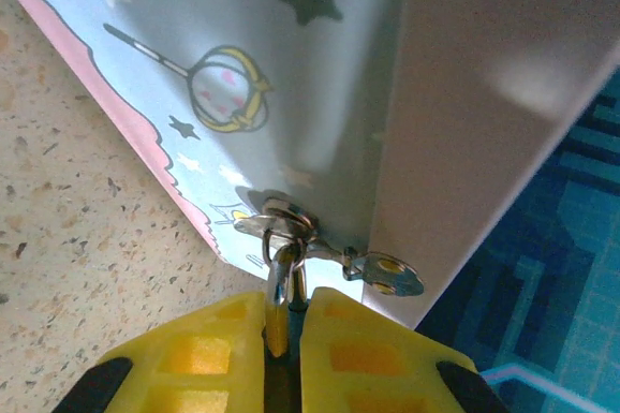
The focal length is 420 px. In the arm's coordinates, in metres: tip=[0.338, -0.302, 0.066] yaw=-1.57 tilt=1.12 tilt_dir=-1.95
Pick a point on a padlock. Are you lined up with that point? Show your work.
Padlock: at (277, 304)
Spot straight below the gripper: (105, 220)
Offset right in the image: about -0.005 m (as if seen from straight overhead; perspective puts the point's pixel right of the landing spot)
Offset up in the image: about 0.017 m (as if seen from straight overhead; perspective puts the point's pixel below the landing spot)
Image right, in the arm's axes = (cos(yaw), sin(yaw)) = (cos(-1.57), sin(-1.57)) = (0.001, -1.000)
Image up, in the arm's axes = (-sin(yaw), cos(yaw)) = (1.000, 0.001)
Move = offset right * image right + offset up * image up = -0.005 * (0.001, -1.000) + 0.017 * (1.000, 0.001) = (0.017, 0.005) m
New position = tip + move = (0.338, -0.302) + (0.017, 0.005) = (0.355, -0.297) m
Length of the move = sqrt(0.017^2 + 0.005^2) = 0.018 m
Lined up (within 0.02 m)? 0.018 < 0.02, so yes
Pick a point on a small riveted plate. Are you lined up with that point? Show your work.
Small riveted plate: at (394, 275)
Spot straight below the gripper: (105, 220)
Offset right in the image: about 0.016 m
Offset up in the image: about 0.008 m (as if seen from straight overhead; perspective puts the point's pixel below the landing spot)
Image right, in the arm's axes = (cos(yaw), sin(yaw)) = (cos(-1.57), sin(-1.57)) = (0.001, -1.000)
Image up, in the arm's axes = (-sin(yaw), cos(yaw)) = (1.000, 0.001)
Move = offset right * image right + offset up * image up = 0.016 * (0.001, -1.000) + 0.008 * (1.000, 0.001) = (0.008, -0.016) m
New position = tip + move = (0.338, -0.302) + (0.008, -0.016) = (0.346, -0.318) m
Length of the move = sqrt(0.008^2 + (-0.016)^2) = 0.018 m
Lined up (within 0.02 m)? 0.018 < 0.02, so yes
